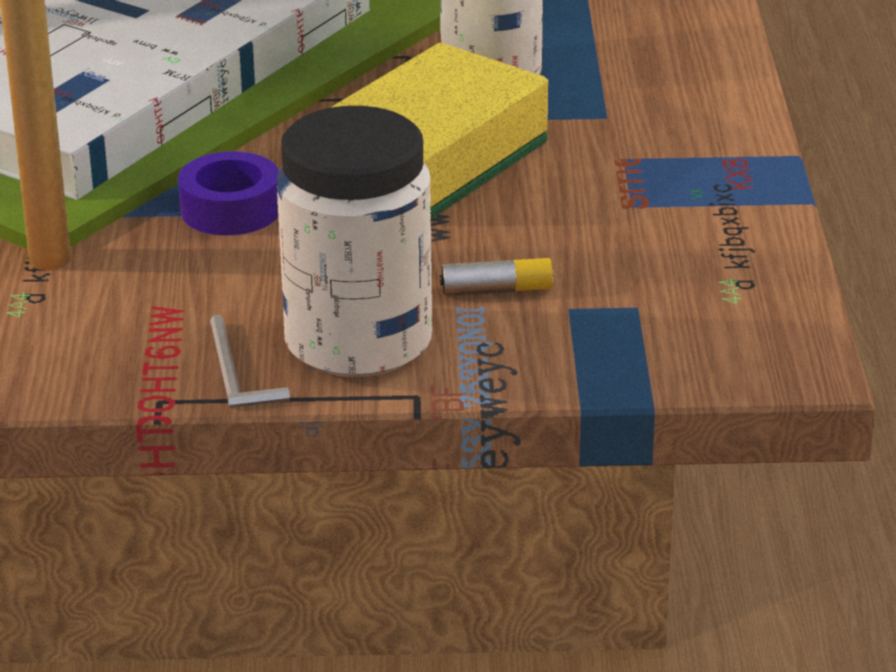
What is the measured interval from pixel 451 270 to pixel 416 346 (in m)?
0.062

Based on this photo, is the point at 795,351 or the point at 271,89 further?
the point at 271,89

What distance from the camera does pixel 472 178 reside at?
48.97 inches

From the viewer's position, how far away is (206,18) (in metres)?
1.339

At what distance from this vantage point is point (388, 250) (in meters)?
1.076

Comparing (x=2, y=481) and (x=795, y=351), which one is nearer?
(x=795, y=351)

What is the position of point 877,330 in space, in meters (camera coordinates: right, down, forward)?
(0.425, -0.006, 2.527)

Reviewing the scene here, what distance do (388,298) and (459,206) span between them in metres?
0.160

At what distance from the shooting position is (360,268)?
1.076 meters

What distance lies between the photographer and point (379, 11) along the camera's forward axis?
4.602 feet

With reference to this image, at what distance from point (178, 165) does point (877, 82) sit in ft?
6.041

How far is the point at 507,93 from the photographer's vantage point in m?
1.258

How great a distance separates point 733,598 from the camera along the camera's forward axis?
2175 millimetres

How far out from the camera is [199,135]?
1.285 m

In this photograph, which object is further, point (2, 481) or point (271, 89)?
point (2, 481)

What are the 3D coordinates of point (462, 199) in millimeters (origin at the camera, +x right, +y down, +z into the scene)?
(7, -67, 1244)

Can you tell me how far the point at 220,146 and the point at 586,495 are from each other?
817 millimetres
